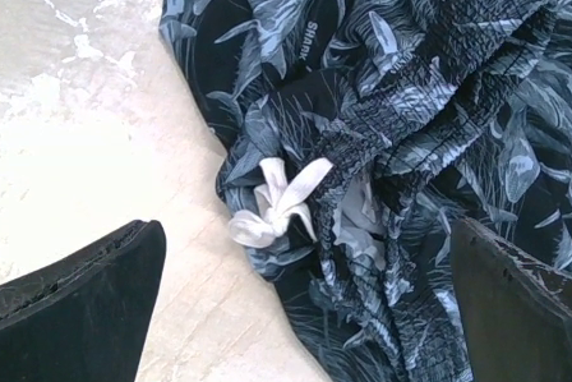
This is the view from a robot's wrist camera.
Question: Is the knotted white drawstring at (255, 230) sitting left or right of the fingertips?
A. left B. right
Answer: A. left

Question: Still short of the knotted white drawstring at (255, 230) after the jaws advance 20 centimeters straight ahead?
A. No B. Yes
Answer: A. No

